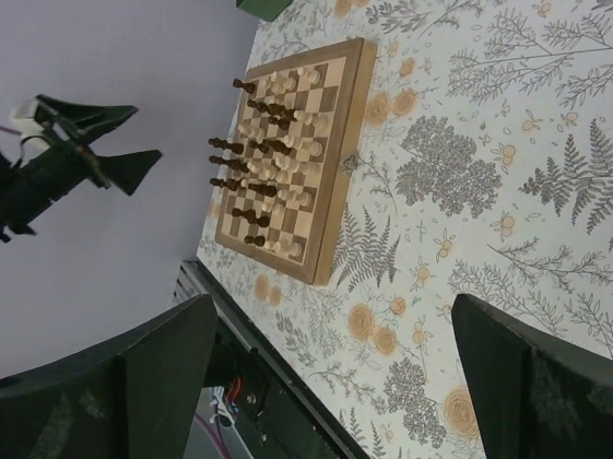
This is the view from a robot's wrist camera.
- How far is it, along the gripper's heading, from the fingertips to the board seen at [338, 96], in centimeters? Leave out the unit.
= 37.7
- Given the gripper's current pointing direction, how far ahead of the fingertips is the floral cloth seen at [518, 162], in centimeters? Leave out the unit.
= 19.6
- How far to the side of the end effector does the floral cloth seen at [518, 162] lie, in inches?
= right by 6.0
